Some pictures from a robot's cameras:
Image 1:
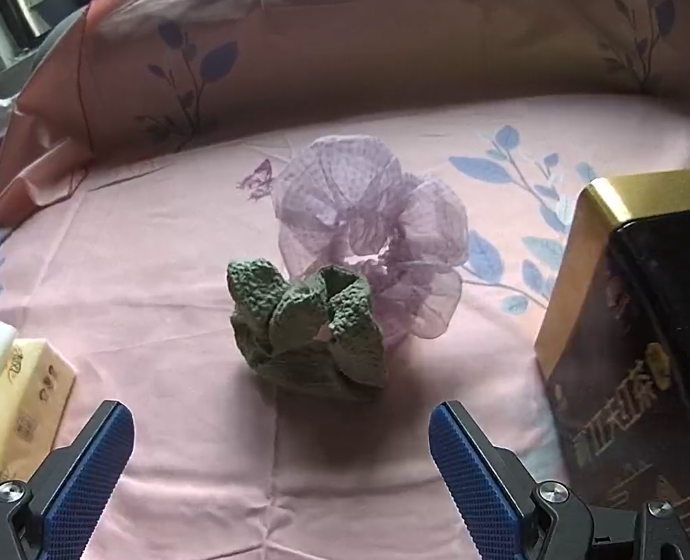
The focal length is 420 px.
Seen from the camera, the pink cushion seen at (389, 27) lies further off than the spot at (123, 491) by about 20.3 cm.
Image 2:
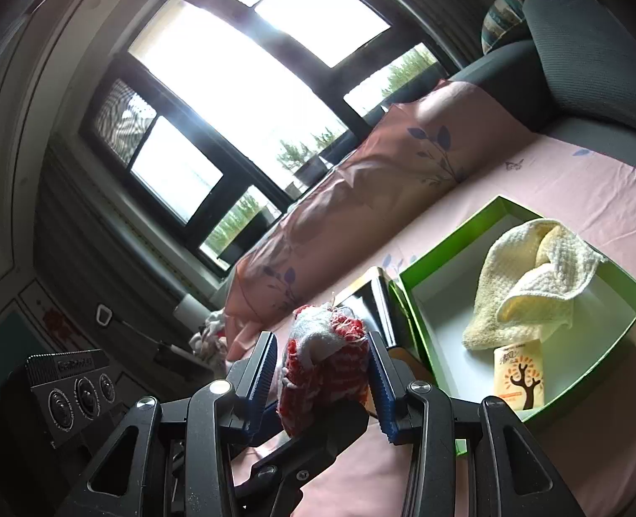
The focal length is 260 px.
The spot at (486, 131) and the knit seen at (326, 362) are 67.5 cm apart.
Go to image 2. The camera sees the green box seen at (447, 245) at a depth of 33.8 cm.
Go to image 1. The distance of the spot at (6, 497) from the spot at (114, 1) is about 60.1 cm.
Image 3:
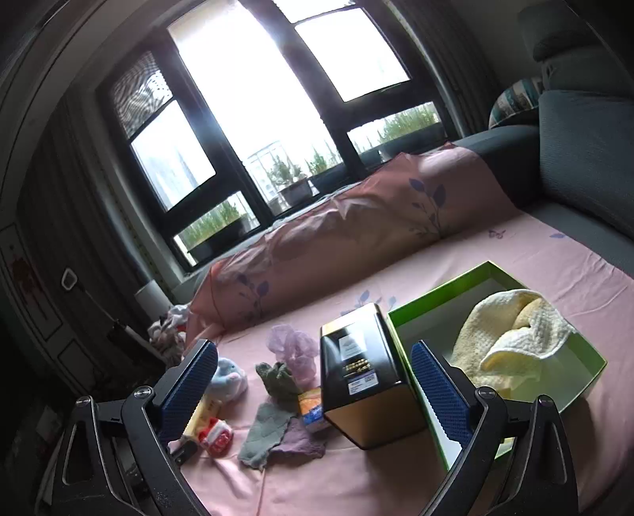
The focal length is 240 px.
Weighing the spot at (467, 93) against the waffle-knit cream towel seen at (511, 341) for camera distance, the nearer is the waffle-knit cream towel seen at (511, 341).
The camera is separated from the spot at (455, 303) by 35.9 cm.
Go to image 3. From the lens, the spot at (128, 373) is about 167.0 cm away.
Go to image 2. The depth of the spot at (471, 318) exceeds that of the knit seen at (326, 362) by 18.7 cm.
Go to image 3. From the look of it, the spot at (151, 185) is 123.9 cm from the camera.
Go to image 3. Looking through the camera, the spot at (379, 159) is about 126.4 cm away.
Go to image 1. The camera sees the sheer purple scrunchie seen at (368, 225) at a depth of 22.4 cm.
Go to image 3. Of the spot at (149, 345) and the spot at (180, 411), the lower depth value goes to the spot at (180, 411).
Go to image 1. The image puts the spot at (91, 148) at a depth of 48.1 cm.
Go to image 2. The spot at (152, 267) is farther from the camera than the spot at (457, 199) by 84.2 cm.
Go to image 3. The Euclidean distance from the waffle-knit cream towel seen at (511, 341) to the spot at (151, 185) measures 175.6 cm.
